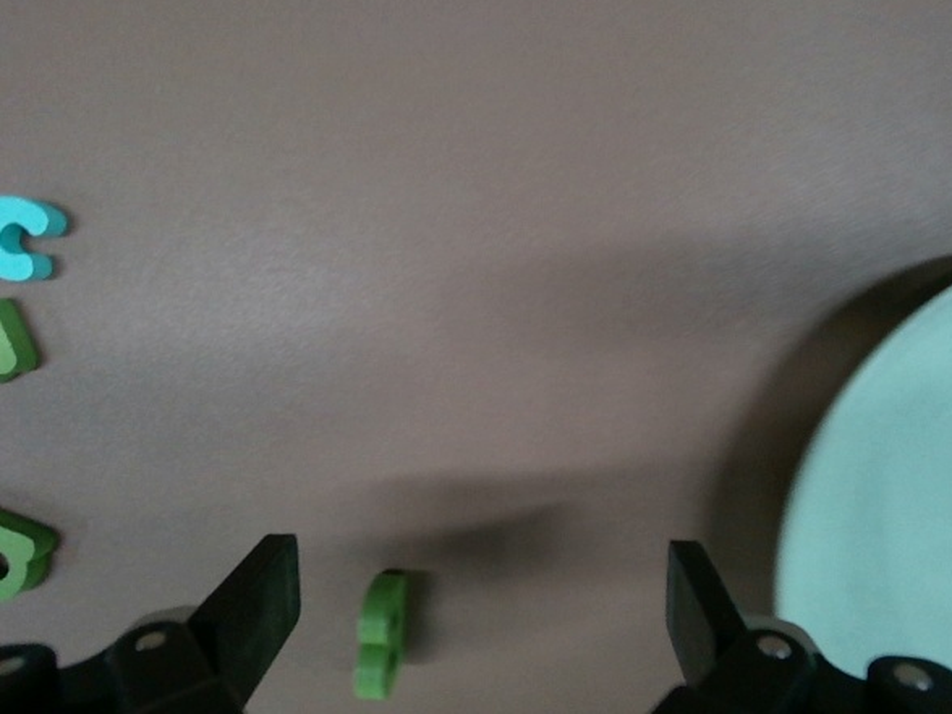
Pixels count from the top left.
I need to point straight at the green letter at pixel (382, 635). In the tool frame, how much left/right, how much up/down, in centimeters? Shift 3.1 cm to the left and 2.8 cm down.
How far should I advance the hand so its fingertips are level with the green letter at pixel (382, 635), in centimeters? 1.6 cm more.
